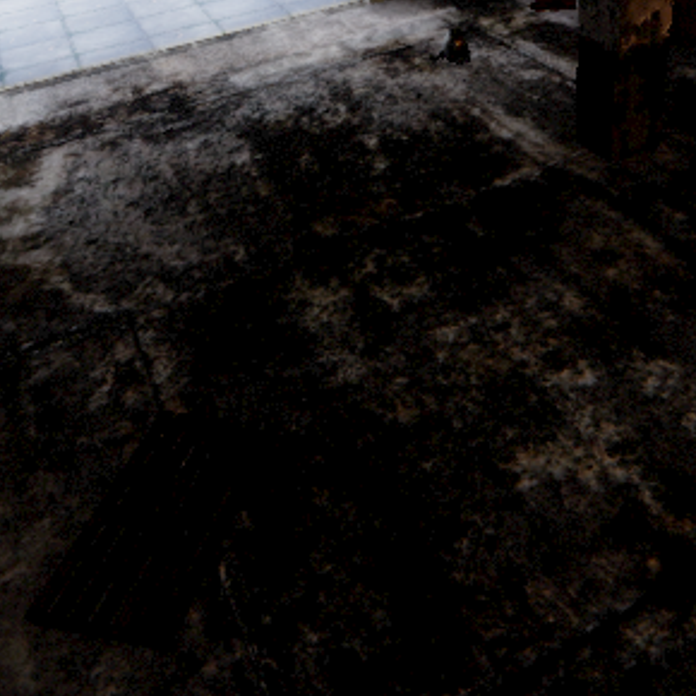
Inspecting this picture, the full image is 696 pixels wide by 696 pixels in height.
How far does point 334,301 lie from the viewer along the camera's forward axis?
5757mm

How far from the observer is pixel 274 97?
875 centimetres

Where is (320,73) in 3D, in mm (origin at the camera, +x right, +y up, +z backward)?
(-290, 3326, -9096)

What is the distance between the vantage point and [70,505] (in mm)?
4752

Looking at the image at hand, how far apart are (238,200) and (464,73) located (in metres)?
3.25

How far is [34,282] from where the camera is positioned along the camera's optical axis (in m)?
6.61

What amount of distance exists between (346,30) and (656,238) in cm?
610

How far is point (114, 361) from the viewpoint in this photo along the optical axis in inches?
223

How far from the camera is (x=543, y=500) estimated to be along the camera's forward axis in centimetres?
415

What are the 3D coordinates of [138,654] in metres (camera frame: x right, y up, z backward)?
(-0.98, -1.45, -3.97)

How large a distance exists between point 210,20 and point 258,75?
2.86m

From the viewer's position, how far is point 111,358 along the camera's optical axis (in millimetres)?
5695

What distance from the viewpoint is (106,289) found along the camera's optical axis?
637 cm

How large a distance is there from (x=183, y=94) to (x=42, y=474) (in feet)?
18.5

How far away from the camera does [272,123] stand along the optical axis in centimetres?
823

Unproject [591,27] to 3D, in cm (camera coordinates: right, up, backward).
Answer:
(206, 270, -607)

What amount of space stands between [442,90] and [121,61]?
15.1 feet
